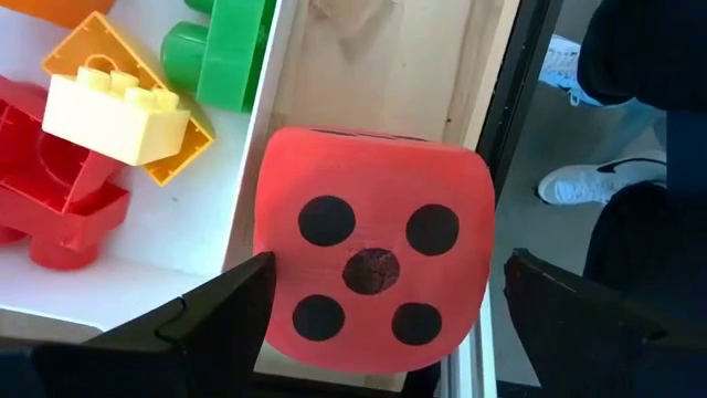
Depth estimate for the red black-dotted die near x=370, y=260, please.
a. 24 centimeters
b. 11 centimeters
c. 5 centimeters
=> b
Quick check: the red black-dotted die near x=370, y=260 wider than 15 centimeters?
a. Yes
b. No
=> b
